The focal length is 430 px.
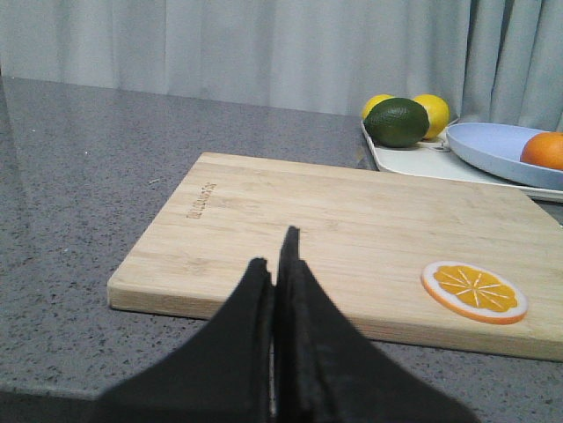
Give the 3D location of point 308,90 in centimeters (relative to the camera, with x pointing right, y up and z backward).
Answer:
(4.6, 18.0, -76.6)

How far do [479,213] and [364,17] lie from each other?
0.458 metres

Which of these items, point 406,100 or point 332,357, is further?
point 406,100

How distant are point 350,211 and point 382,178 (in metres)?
0.097

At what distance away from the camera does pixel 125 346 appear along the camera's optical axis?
0.699 ft

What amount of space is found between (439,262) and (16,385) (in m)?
0.241

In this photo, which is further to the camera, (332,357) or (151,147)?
(151,147)

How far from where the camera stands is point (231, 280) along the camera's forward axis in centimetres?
24.7

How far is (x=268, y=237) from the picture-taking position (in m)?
0.297

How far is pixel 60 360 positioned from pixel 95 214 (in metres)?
0.154

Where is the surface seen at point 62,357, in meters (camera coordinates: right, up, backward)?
(-0.103, -0.077, -0.203)

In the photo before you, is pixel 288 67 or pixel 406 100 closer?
pixel 406 100

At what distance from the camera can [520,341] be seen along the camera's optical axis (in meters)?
0.232

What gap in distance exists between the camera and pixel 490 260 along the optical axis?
0.987 ft

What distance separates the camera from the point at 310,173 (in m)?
0.423

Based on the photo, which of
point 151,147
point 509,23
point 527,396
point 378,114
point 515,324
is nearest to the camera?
point 527,396

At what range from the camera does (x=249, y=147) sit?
54.0 centimetres

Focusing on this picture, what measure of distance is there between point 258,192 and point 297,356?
0.292 m

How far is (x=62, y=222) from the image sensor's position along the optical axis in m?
0.319

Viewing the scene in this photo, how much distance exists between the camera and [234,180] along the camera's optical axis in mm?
386

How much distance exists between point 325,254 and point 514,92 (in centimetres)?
64.2

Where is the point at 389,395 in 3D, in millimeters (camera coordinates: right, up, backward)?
(15, -28, -60)

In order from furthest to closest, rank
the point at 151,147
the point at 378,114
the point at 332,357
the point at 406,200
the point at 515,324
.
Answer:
1. the point at 378,114
2. the point at 151,147
3. the point at 406,200
4. the point at 515,324
5. the point at 332,357
